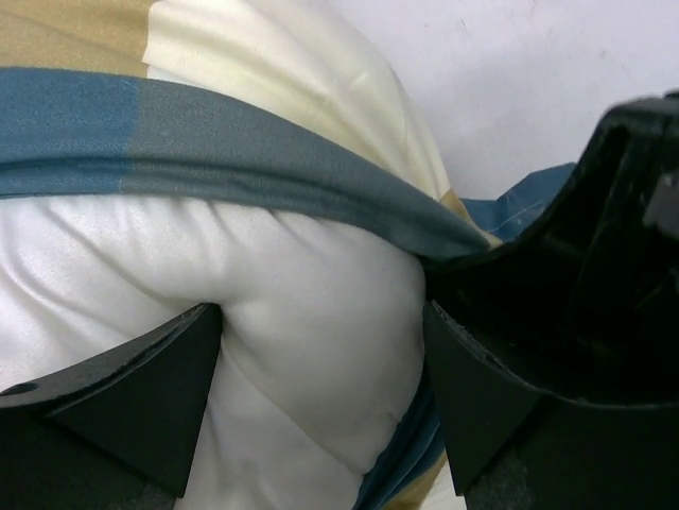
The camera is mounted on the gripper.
Question: Guess how far the spot at pixel (213, 243) is from the lens.
Answer: The depth is 12.8 centimetres.

Question: At what distance from the camera does the plump white pillow near (158, 255) appear?
Answer: It's about 12.5 centimetres away.

Question: For the spot at pixel (75, 311) and the spot at pixel (501, 369), how much farther from the camera is the first?
Answer: Depth difference is 3.9 centimetres.

Question: What is the depth value of the spot at pixel (138, 95)?
Answer: Depth: 12.6 centimetres.

Question: Work out whether the spot at pixel (23, 260) or the spot at pixel (161, 372) is the more distant one.
Answer: The spot at pixel (23, 260) is further away.

